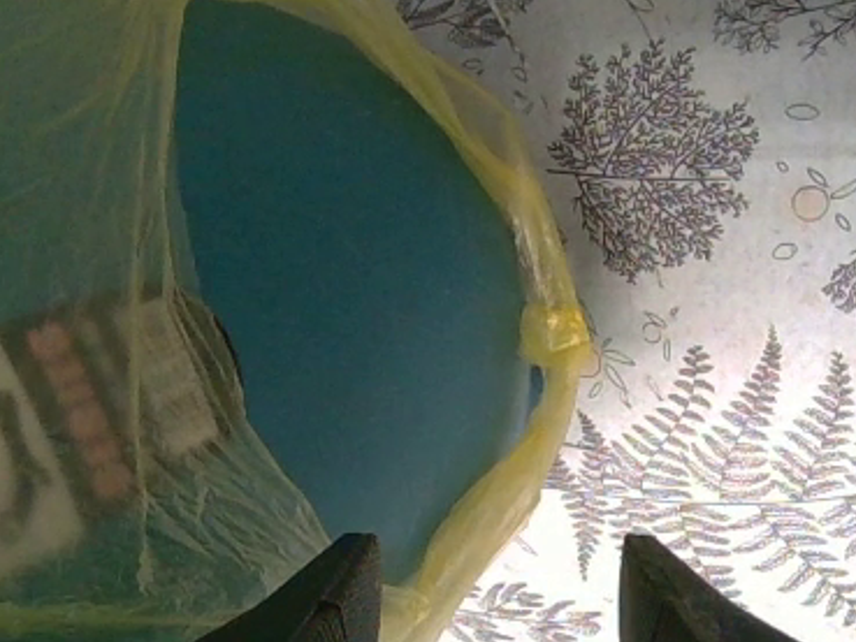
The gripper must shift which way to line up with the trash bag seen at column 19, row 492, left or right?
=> The trash bag seen at column 19, row 492? left.
